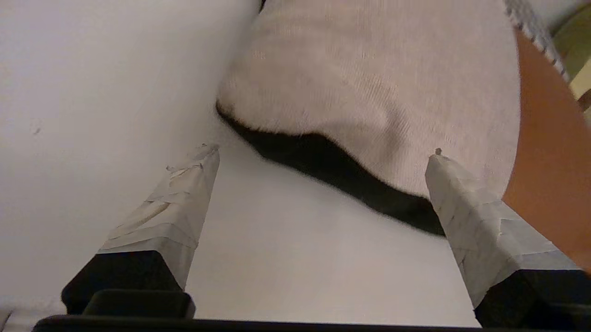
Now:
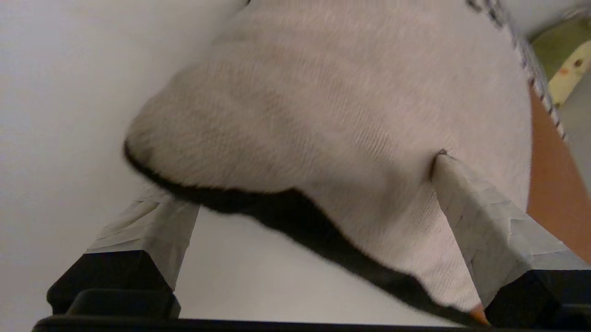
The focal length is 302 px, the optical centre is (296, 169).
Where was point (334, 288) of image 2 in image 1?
[375, 276]
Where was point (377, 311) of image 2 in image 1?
[416, 297]
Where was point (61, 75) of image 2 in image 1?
[143, 114]
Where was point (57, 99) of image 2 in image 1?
[142, 133]
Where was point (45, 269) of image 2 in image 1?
hidden
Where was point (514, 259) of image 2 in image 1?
on the gripper
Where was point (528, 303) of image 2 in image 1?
on the gripper
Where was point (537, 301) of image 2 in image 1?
on the gripper
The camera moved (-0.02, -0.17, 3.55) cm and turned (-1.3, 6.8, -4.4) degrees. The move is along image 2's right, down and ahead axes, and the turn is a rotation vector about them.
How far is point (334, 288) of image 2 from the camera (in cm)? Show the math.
Same point in image 1: (375, 276)
Lens distortion: small
Without the rotation = (375, 276) rotated by (1.3, -6.8, 4.4) degrees = (329, 270)
Parallax in y = 270 - 288 = -18 px
Pixels from centre = 270 - 169 = 101 px
Depth = (focal length * move down - pixels from centre * move ahead) / parallax = (302 * (-0.17) - 101 * 3.55) / (-18) = (-51.34 - 358.55) / (-18) = -409.89 / (-18) = 22.8 cm
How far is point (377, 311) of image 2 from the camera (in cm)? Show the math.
Same point in image 1: (416, 297)
Lens distortion: small
Without the rotation = (416, 297) rotated by (1.3, -6.8, 4.4) degrees = (366, 292)
Parallax in y = 292 - 311 = -19 px
Pixels from centre = 292 - 169 = 123 px
Depth = (focal length * move down - pixels from centre * move ahead) / parallax = (302 * (-0.17) - 123 * 3.55) / (-19) = (-51.34 - 436.65) / (-19) = -487.99 / (-19) = 25.7 cm
